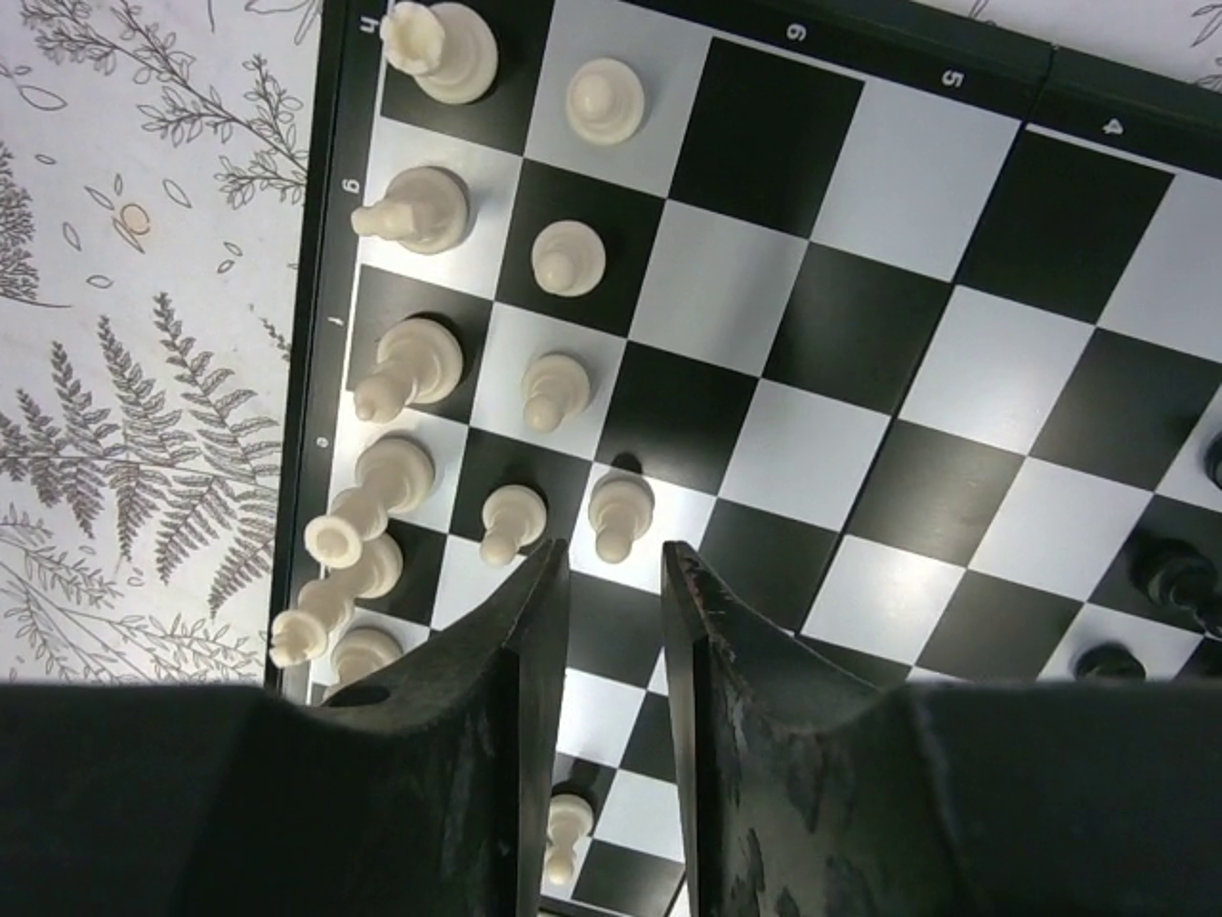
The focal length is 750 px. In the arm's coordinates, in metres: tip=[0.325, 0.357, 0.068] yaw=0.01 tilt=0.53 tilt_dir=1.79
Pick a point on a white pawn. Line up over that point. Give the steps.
White pawn: at (617, 512)
Going straight down, the gripper lands at: (623, 514)
Gap right in the picture ≈ -0.002 m
Gap up in the picture ≈ -0.002 m
Picture right, in the arm's axes = (cos(yaw), sin(yaw)) = (cos(0.01), sin(0.01)) = (1.000, 0.010)
Picture up, in the arm's axes = (-sin(yaw), cos(yaw)) = (-0.010, 1.000)
Move = gap right × picture right + gap up × picture up = -0.002 × (1.000, 0.010) + (-0.002) × (-0.010, 1.000) = (-0.002, -0.002) m
Target = tip + move = (0.325, 0.357) + (-0.002, -0.002) = (0.323, 0.355) m
Distance to move = √((-0.002)² + (-0.002)²) = 0.003 m
Lined up before the move (within 0.02 m)? 0.003 < 0.02, so yes
